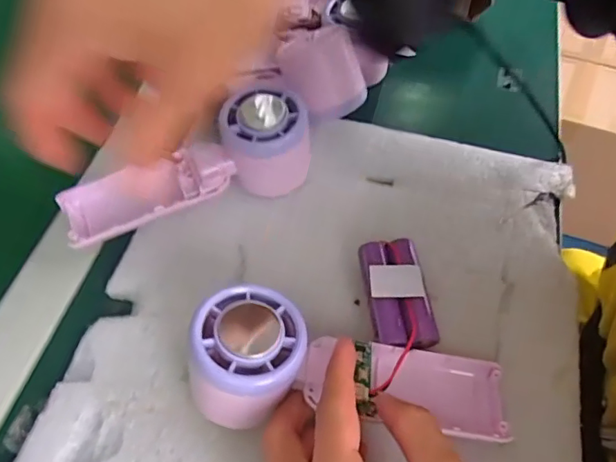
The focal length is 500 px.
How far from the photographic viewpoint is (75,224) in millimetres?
310

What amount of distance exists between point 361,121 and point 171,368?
0.22 m

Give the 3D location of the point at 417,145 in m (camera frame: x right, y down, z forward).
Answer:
(0.082, -0.063, 0.373)

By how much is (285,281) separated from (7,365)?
0.17 m

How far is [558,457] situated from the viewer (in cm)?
26.2

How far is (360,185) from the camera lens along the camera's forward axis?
0.35m

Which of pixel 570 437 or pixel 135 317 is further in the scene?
pixel 135 317

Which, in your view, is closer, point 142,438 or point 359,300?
point 142,438

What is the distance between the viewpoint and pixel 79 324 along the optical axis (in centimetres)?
30.8

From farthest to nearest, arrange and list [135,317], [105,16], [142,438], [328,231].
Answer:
[328,231], [135,317], [142,438], [105,16]

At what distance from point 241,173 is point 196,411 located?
0.505ft

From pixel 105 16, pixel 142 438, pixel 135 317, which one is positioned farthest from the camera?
pixel 135 317

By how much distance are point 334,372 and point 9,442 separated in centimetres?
18.4

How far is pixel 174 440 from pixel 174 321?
66 millimetres

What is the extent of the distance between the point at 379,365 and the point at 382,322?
2.4 centimetres

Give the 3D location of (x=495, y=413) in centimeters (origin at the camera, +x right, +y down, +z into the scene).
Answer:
(10.0, 9.8, 26.8)

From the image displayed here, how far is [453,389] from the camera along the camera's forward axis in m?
0.27

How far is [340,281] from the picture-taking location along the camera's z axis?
1.046 ft

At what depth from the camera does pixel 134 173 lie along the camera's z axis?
327mm

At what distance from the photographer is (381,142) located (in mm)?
372

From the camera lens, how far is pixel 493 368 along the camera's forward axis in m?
0.28

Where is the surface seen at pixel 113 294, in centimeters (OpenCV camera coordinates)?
(-12.1, 3.9, 31.5)

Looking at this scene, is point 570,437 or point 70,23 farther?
point 570,437
